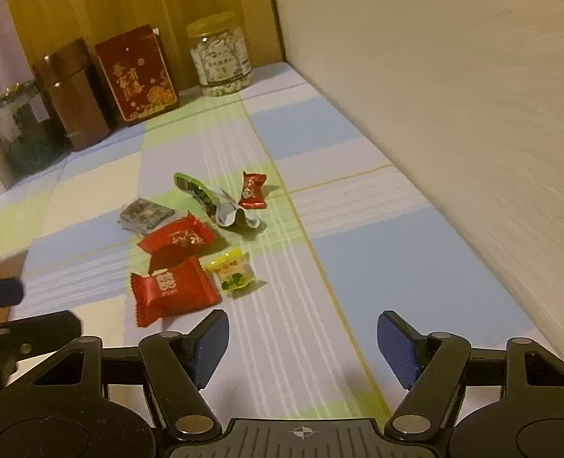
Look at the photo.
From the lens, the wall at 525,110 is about 6.8 inches away.
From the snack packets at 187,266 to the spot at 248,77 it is 17.7 inches.
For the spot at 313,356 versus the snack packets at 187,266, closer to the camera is the spot at 313,356.
